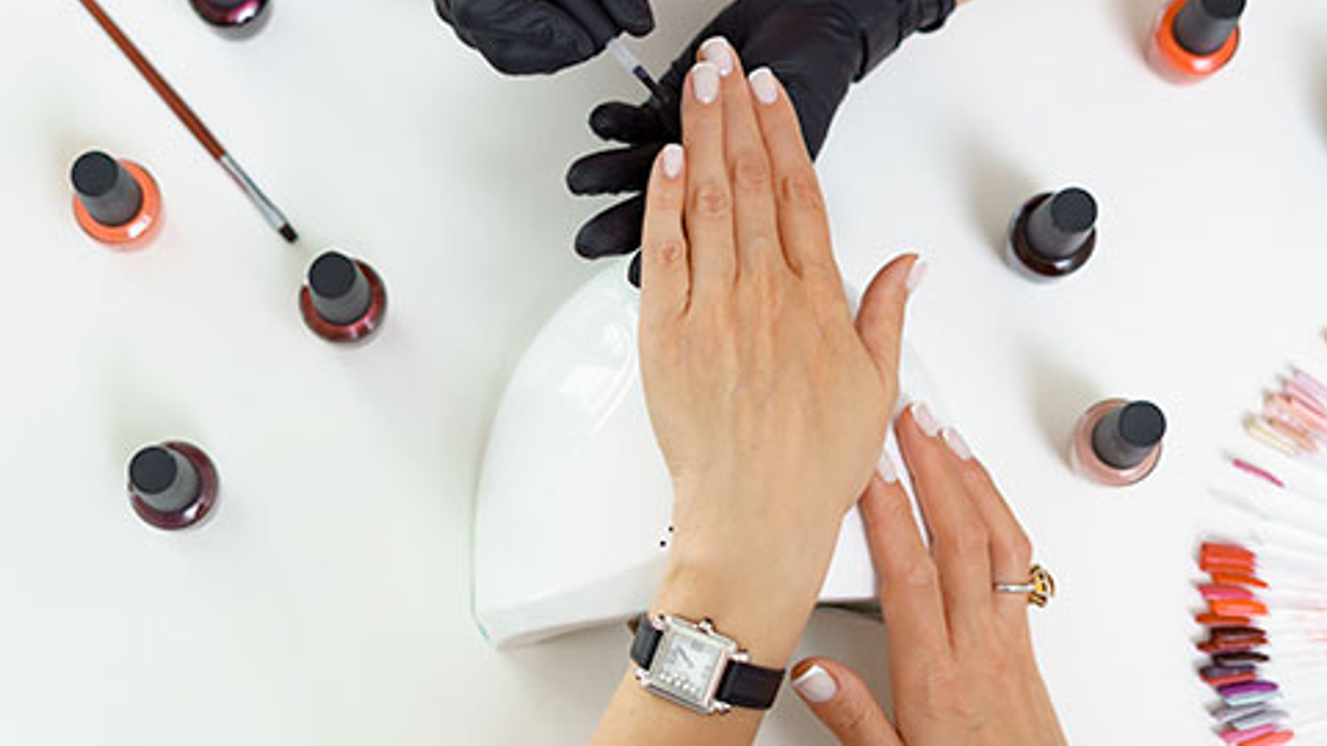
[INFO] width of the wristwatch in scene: 2.7 cm
